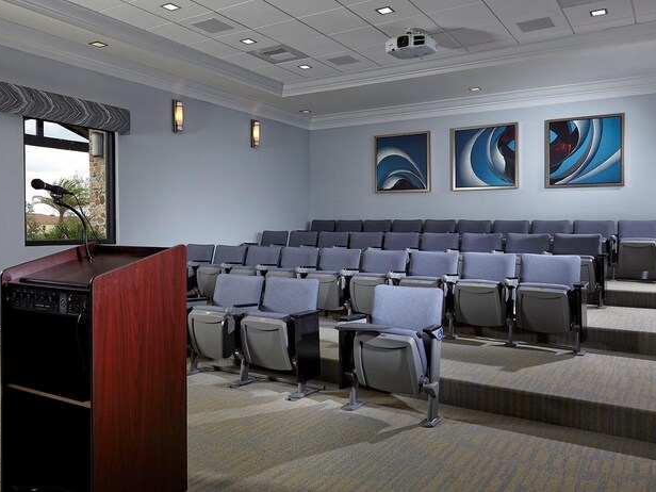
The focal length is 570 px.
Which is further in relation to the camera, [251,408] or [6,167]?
[6,167]

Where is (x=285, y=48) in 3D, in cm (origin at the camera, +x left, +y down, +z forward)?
(50, -235, 679)

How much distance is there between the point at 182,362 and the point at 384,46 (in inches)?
211

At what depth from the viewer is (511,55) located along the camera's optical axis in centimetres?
685

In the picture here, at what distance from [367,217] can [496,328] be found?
5.09 metres

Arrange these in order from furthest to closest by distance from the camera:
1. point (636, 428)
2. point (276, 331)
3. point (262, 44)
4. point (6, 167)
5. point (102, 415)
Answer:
point (262, 44), point (6, 167), point (276, 331), point (636, 428), point (102, 415)

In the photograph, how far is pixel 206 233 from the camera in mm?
8108

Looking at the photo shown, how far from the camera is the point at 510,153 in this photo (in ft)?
28.3

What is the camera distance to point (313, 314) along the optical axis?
12.8 feet

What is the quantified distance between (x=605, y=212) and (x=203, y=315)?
6178mm

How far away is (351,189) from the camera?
10.1 meters

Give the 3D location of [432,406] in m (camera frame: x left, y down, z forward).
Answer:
(-0.61, 0.93, 3.32)

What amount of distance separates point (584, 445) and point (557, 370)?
3.17 feet

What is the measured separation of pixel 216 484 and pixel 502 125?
7467mm

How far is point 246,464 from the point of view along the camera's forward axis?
275 cm

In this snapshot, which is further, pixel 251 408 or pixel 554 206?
pixel 554 206

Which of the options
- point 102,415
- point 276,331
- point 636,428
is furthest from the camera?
point 276,331

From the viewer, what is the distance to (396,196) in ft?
31.6

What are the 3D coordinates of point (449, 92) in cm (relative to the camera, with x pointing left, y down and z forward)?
(-180, -227, 842)

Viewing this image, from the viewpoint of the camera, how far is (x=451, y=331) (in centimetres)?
500

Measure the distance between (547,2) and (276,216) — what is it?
212 inches

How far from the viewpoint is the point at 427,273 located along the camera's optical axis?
5318 mm

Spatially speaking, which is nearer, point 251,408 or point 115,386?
point 115,386
